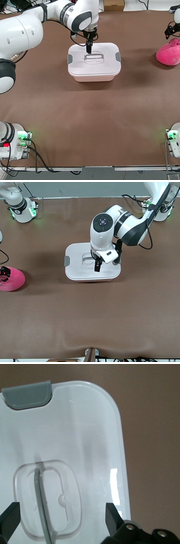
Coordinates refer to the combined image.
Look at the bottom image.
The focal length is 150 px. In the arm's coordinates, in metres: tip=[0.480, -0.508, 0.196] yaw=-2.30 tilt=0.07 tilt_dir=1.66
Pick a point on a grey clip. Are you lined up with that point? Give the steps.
Grey clip: at (28, 394)
Spot straight below the gripper: (66, 493)
Offset right in the picture ≈ -0.045 m
Offset up in the picture ≈ 0.137 m
Picture right, in the arm's axes = (cos(yaw), sin(yaw)) = (cos(-2.30), sin(-2.30)) = (-0.666, -0.746)
Picture up, in the arm's axes = (-sin(yaw), cos(yaw)) = (0.746, -0.666)
Move = offset right * picture right + offset up * picture up = -0.045 * (-0.666, -0.746) + 0.137 * (0.746, -0.666) = (0.132, -0.058) m
Goal = tip + move = (0.480, -0.508) + (0.132, -0.058) = (0.612, -0.566) m
Length of the move = sqrt(0.132^2 + (-0.058)^2) = 0.144 m
Lined up (within 0.02 m)? 0.144 >= 0.02, so no
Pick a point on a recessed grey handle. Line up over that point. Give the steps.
Recessed grey handle: at (41, 503)
Spot straight below the gripper: (66, 493)
Offset right in the picture ≈ -0.038 m
Offset up in the picture ≈ -0.017 m
Picture right, in the arm's axes = (cos(yaw), sin(yaw)) = (cos(-2.30), sin(-2.30)) = (-0.666, -0.746)
Picture up, in the arm's axes = (-sin(yaw), cos(yaw)) = (0.746, -0.666)
Move = offset right * picture right + offset up * picture up = -0.038 * (-0.666, -0.746) + (-0.017) * (0.746, -0.666) = (0.013, 0.040) m
Goal = tip + move = (0.480, -0.508) + (0.013, 0.040) = (0.493, -0.468) m
Length of the move = sqrt(0.013^2 + 0.040^2) = 0.042 m
Already lined up (within 0.02 m)? 0.042 >= 0.02, so no
